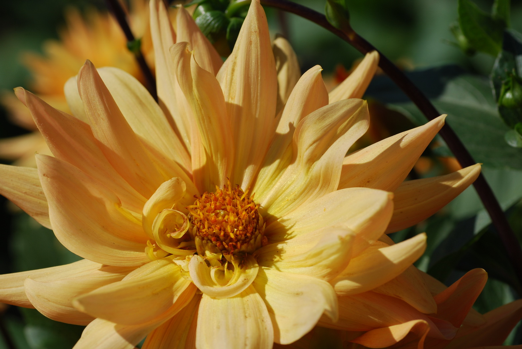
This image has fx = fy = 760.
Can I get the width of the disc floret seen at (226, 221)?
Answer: 20 mm
